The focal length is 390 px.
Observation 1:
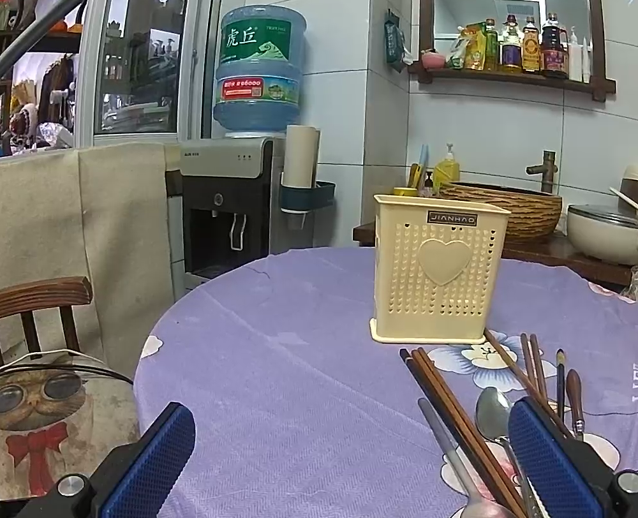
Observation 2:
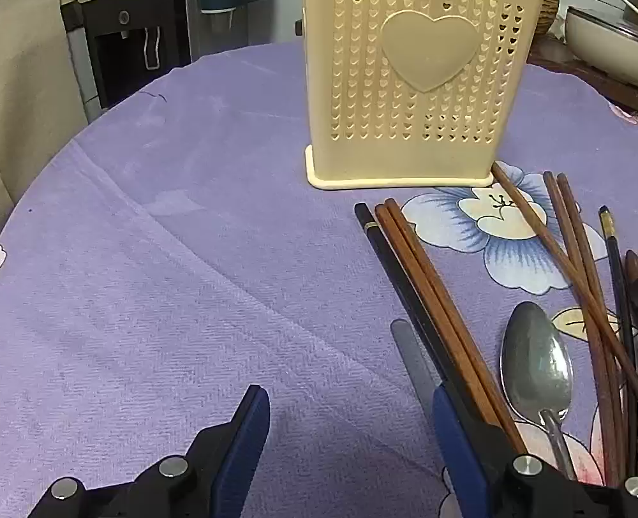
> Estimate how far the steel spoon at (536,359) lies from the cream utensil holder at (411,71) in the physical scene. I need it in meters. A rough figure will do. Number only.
0.16
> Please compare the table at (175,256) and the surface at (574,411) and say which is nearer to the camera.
surface at (574,411)
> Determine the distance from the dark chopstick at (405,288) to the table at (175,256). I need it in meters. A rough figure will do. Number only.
0.13
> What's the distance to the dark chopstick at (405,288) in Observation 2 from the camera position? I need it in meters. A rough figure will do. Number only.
0.19
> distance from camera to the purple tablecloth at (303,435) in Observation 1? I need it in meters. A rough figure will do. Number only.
0.27
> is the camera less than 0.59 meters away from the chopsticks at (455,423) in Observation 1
Yes
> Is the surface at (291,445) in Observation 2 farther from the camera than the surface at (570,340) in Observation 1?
No
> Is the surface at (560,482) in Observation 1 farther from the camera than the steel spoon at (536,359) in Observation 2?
No
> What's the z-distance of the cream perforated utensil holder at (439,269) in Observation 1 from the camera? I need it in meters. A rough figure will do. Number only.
0.39
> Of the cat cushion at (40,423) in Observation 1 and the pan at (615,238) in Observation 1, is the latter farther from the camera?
Yes
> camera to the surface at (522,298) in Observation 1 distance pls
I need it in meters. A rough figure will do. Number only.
0.55
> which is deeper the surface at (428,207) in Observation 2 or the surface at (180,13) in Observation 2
surface at (180,13) in Observation 2
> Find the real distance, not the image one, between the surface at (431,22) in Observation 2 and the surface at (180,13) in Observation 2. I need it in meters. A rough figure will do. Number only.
0.70
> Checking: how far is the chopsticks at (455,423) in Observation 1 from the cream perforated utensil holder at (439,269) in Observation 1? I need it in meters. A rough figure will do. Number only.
0.17
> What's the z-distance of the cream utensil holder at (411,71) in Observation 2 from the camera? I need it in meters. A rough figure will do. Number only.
0.20
